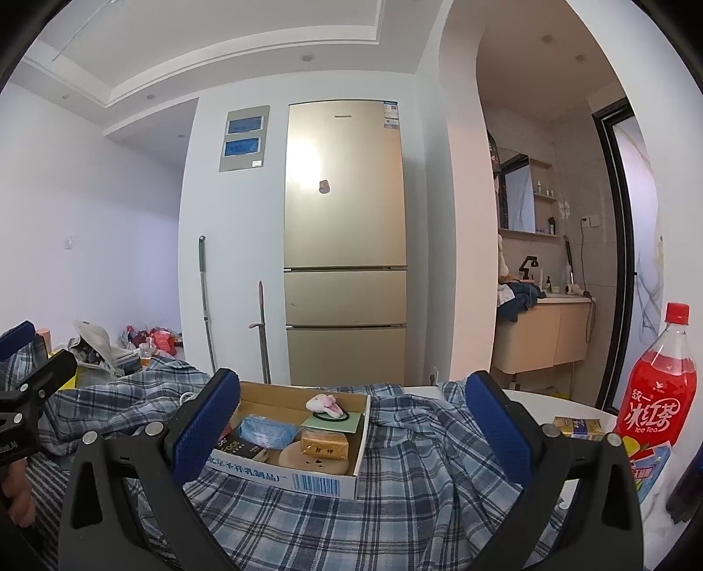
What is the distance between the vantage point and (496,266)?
1.19 meters

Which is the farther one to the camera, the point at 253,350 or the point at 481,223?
the point at 253,350

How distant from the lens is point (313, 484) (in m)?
0.22

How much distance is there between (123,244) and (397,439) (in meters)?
3.25

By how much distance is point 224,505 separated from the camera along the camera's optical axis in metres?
0.19

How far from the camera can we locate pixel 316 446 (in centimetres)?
25.8

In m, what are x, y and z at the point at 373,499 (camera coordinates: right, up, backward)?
(0.024, -0.214, -0.219)

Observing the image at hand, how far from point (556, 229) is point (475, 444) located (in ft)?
6.73

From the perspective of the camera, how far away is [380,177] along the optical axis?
1084mm

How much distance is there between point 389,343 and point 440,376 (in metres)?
0.47

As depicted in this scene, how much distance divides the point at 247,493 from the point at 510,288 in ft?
4.55

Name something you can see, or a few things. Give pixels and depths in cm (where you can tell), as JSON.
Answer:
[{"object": "small yellow carton", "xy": [577, 427]}, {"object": "yellow block", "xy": [325, 443], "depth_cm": 26.0}, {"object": "blue-and-white checked cloth", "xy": [395, 496], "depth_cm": 22.1}, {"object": "crumpled pale-blue packet", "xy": [268, 431], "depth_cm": 31.2}, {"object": "flat green card", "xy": [334, 424], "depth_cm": 32.9}, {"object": "small pink-and-white plush toy", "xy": [324, 404], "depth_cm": 36.2}]

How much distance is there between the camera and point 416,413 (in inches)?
14.10

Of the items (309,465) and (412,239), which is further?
(412,239)

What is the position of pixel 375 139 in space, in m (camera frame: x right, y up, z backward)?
(0.113, 0.687, -1.065)

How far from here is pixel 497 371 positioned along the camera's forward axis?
1.58 metres

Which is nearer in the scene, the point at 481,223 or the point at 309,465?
the point at 309,465

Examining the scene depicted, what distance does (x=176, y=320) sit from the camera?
3023mm
